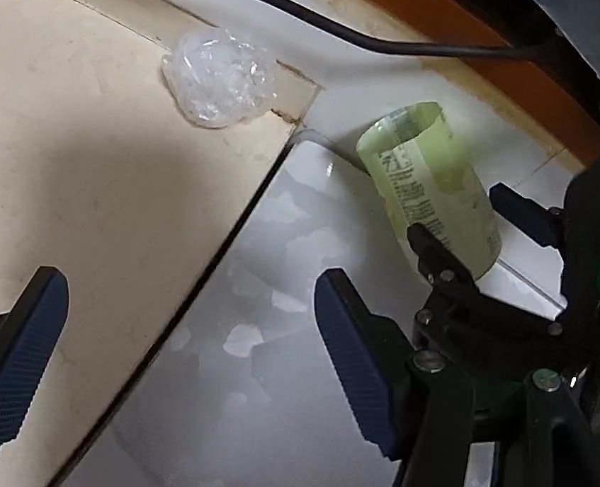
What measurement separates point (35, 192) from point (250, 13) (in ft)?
0.60

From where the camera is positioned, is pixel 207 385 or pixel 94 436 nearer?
pixel 94 436

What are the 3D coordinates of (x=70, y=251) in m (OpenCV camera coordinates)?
(-0.133, 0.009, 0.233)

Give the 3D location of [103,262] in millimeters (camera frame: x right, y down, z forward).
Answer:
(-114, 14, 239)

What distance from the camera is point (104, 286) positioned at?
23.5 cm

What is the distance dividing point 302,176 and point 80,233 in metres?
0.16

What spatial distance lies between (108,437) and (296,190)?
203 millimetres

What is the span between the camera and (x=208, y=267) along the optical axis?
267mm

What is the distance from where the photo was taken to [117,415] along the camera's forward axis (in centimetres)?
21.6

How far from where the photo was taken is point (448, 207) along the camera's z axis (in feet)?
0.84

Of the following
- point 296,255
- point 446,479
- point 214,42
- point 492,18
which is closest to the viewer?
point 446,479

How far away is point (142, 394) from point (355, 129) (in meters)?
0.23

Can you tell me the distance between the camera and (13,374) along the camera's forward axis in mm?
77

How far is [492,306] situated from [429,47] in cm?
12.8

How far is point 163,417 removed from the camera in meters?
0.23

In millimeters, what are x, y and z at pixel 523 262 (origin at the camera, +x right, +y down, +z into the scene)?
(194, 25, 343)

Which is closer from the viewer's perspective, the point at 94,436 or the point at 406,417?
the point at 406,417

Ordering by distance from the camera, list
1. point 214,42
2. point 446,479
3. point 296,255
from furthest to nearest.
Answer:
point 296,255 → point 214,42 → point 446,479

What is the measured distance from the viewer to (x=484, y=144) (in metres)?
0.27

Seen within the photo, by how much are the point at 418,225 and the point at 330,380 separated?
0.356 ft

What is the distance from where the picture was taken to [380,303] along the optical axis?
0.30 meters

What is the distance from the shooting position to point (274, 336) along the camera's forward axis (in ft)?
0.88
